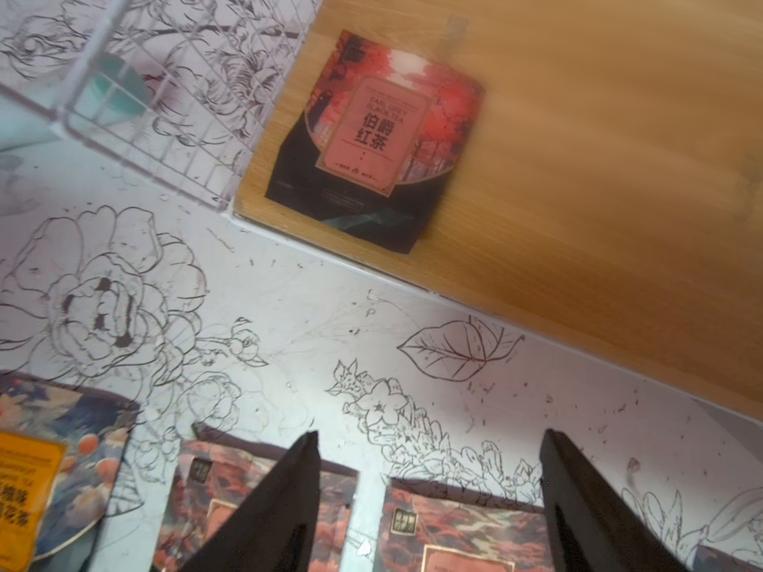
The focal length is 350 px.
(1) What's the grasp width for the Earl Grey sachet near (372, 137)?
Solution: Around 7.7 cm
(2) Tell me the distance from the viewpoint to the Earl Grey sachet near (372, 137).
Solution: Around 16.1 cm
